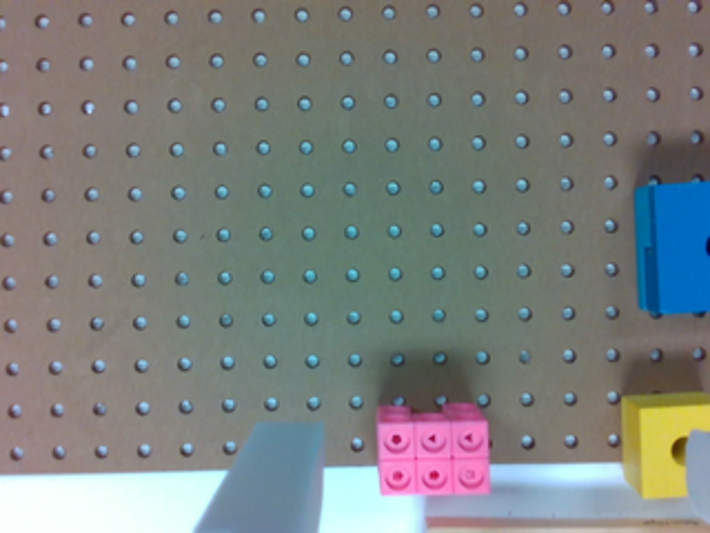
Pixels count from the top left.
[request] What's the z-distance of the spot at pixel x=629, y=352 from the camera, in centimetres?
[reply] About 40.4 centimetres.
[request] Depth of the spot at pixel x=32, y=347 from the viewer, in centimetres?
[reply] I'd say 40.5 centimetres.
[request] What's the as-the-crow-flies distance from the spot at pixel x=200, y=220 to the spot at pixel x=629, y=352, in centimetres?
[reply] It's about 26.4 centimetres.
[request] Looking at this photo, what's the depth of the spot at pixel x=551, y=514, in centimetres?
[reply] I'd estimate 40.9 centimetres.
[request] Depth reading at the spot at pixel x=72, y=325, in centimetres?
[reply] About 40.5 centimetres.
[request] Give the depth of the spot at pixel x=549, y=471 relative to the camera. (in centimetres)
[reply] It's roughly 40.8 centimetres from the lens.
